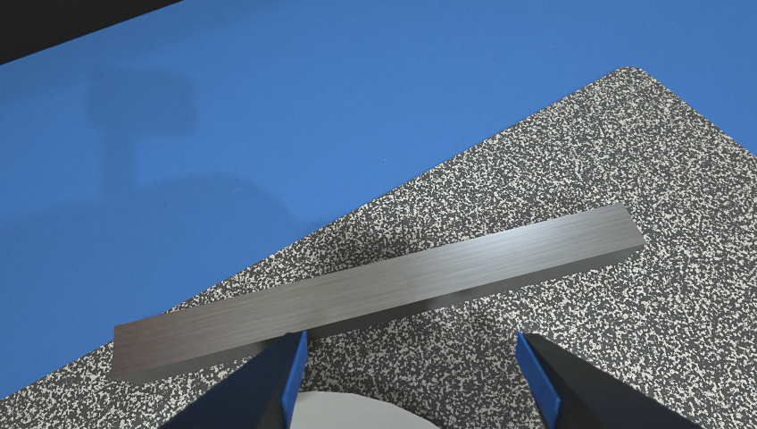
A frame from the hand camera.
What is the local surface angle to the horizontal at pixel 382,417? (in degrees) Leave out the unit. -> 14
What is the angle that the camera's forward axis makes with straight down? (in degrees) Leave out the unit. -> 28
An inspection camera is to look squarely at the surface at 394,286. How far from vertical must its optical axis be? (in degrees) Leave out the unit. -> 0
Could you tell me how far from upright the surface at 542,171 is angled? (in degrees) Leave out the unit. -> 90
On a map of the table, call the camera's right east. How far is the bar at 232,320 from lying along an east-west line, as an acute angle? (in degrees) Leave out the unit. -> 14
